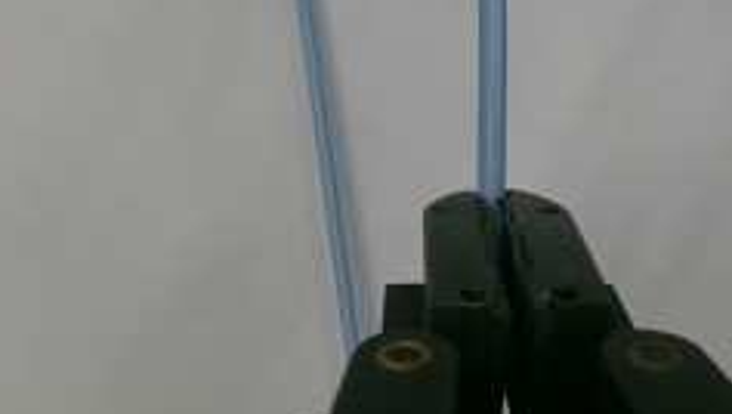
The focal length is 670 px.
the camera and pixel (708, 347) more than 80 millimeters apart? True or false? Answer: true
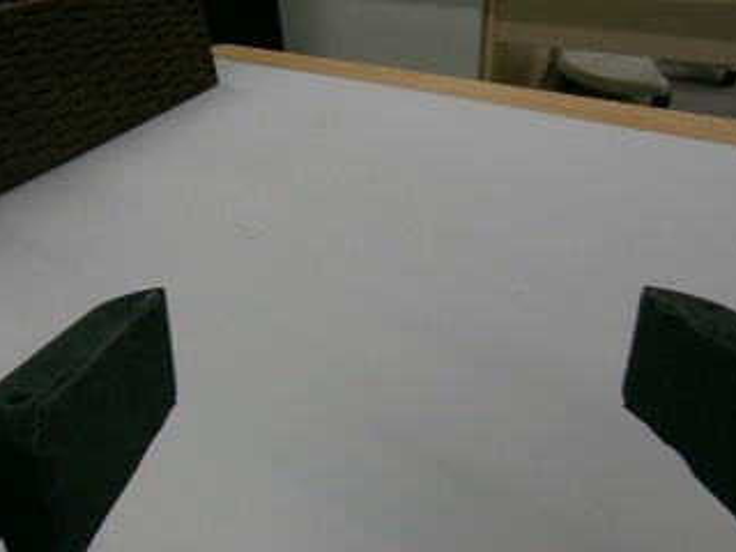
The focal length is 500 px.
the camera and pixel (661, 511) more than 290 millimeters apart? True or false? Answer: false
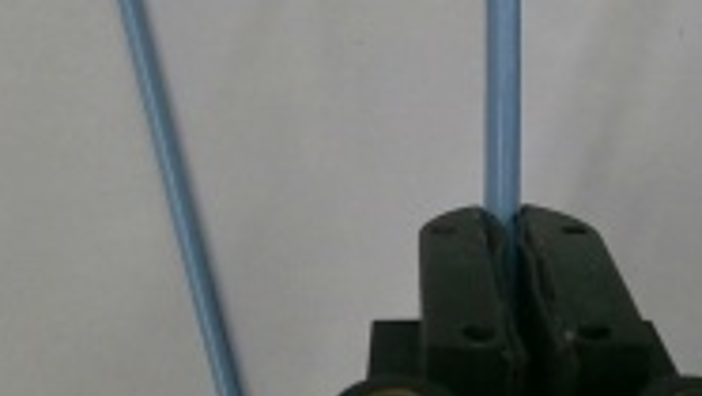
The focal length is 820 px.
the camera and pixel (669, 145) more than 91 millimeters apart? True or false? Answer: true
